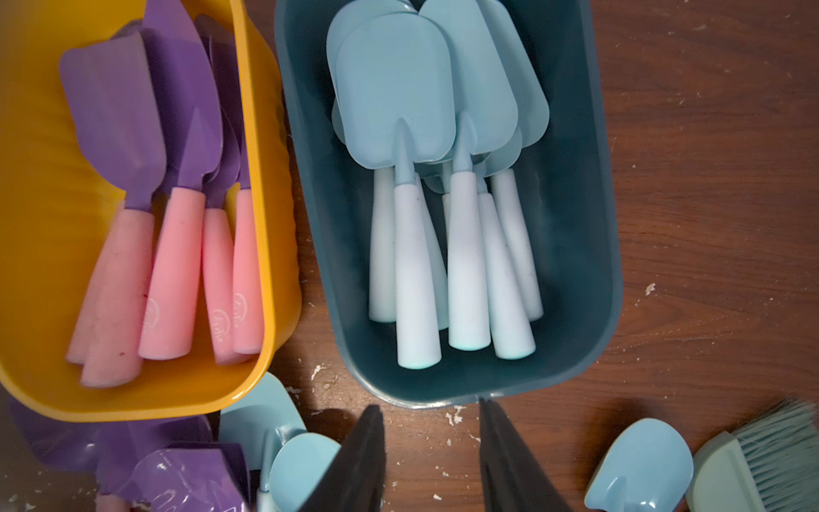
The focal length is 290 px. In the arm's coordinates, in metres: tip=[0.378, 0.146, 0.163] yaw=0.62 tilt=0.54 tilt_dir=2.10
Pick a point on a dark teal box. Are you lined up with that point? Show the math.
Dark teal box: pixel (581, 199)
Where the gripper would land: (408, 360)
Gap right in the picture: about 0.111 m
Gap up in the picture: about 0.094 m
Picture right, in the arm's axes = (cos(yaw), sin(yaw)) = (cos(0.62), sin(0.62)) = (0.814, 0.581)
Picture up, in the arm's axes = (-sin(yaw), cos(yaw)) = (-0.581, 0.814)
Move = gap right * picture right + gap up * picture up = 0.111 * (0.814, 0.581) + 0.094 * (-0.581, 0.814) = (0.036, 0.141) m
Goal = tip + move = (0.378, 0.146) + (0.036, 0.141) = (0.414, 0.287) m
Distance to move = sqrt(0.036^2 + 0.141^2) = 0.146 m
Lined up (within 0.02 m)? 0.146 >= 0.02, so no
